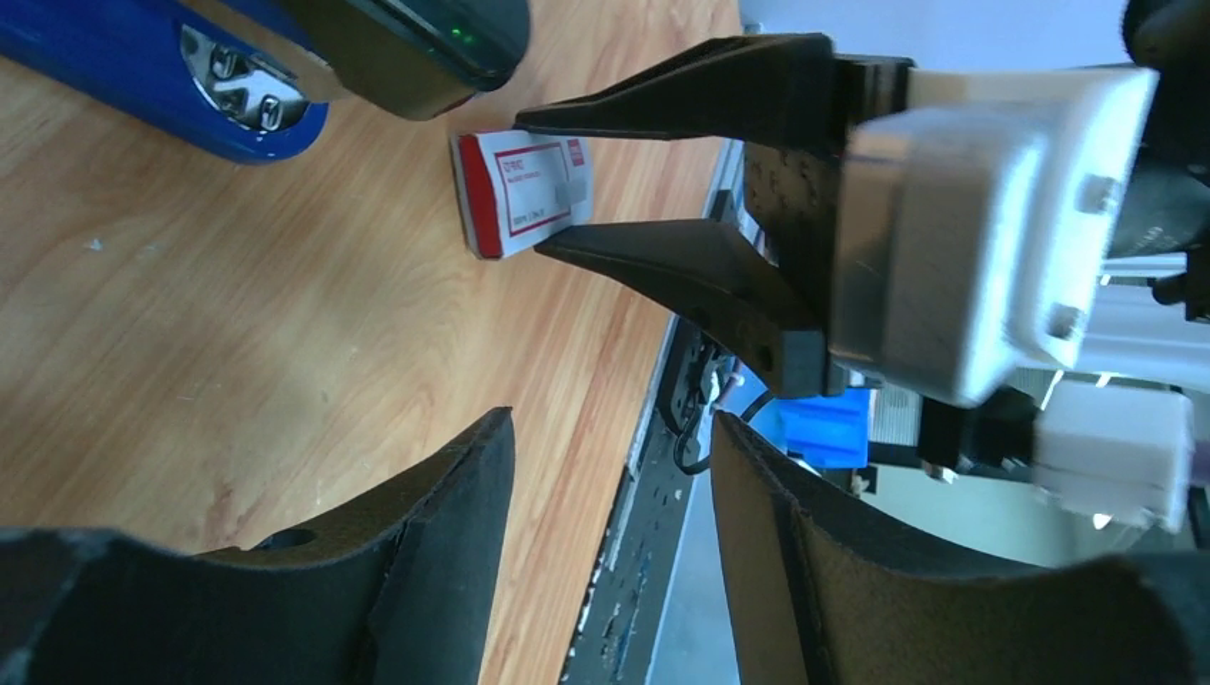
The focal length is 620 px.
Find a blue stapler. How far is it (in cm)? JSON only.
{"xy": [229, 70], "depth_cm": 11.8}
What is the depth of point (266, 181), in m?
0.14
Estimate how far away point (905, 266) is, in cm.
9.1
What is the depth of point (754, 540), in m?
0.10
